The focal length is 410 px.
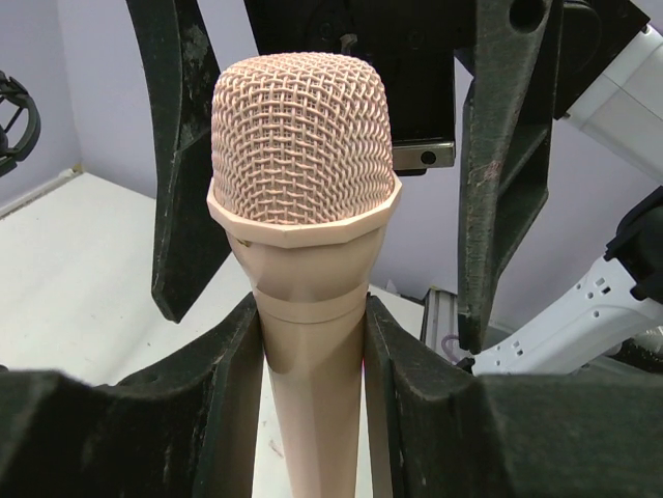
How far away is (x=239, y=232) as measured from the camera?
92 mm

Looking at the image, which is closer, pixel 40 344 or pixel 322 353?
pixel 322 353

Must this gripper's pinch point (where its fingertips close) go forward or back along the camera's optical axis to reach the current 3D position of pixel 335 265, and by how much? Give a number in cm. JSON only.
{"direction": "back", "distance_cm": 5.2}

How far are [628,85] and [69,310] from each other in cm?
65.0

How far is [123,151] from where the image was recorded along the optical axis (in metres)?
0.769

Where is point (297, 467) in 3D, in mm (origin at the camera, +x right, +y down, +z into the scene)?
(-14, 84, 159)

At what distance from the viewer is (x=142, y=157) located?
76.7 centimetres

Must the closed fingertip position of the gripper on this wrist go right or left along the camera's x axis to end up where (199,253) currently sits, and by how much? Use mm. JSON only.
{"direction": "left", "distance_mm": 40}

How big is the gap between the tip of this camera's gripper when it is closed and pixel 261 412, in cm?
42.8

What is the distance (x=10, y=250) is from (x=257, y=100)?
709 mm

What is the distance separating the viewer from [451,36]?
0.421 ft

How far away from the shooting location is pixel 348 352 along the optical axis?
0.402 feet

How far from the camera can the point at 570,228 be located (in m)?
0.654

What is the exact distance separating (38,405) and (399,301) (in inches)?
28.57

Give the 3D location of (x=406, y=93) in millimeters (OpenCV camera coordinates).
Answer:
(27, -60, 152)

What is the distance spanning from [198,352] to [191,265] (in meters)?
0.050

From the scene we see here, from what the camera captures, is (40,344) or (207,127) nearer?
(207,127)

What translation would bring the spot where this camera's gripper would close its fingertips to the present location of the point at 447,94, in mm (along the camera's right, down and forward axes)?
(49, -78, 2)

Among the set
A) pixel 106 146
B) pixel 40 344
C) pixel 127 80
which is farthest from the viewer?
pixel 106 146

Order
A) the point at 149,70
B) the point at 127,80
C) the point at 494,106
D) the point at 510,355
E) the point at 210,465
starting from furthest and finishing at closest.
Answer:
the point at 127,80
the point at 510,355
the point at 149,70
the point at 494,106
the point at 210,465

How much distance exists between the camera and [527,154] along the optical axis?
0.121 meters

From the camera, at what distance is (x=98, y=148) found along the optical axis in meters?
0.780

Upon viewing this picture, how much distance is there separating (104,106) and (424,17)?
764 mm

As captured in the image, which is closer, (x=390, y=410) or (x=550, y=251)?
(x=390, y=410)

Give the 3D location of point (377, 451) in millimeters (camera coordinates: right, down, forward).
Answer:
(11, 50, 102)

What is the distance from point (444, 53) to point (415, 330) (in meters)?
0.605

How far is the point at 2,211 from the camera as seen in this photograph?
66.0 centimetres
